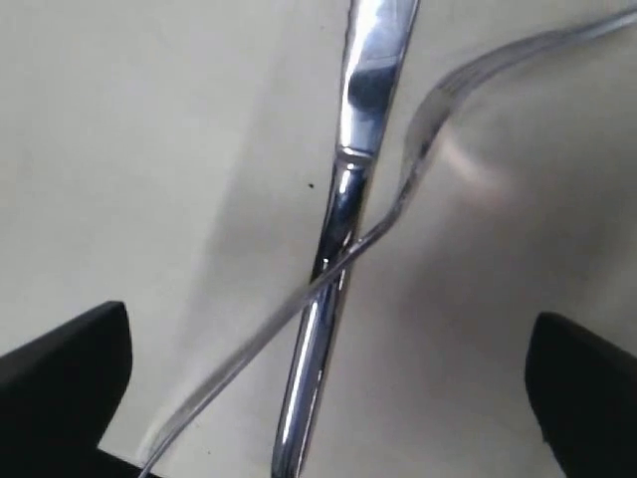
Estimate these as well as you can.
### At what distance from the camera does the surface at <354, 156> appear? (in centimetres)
14 cm

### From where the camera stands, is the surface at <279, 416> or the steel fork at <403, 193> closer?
the steel fork at <403, 193>

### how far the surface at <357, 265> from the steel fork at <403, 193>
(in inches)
1 in

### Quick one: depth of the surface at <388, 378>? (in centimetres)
16 cm

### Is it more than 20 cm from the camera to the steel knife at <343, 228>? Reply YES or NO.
NO

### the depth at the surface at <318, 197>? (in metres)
0.15 m

